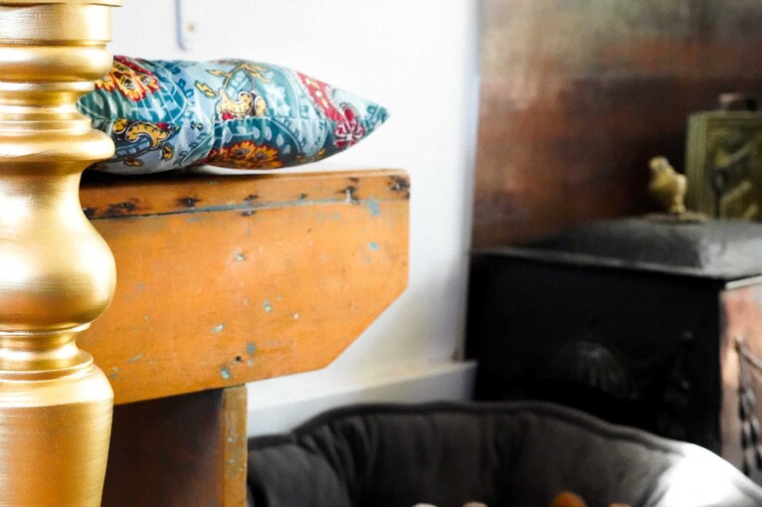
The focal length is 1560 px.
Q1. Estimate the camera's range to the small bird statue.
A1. 1.6 meters

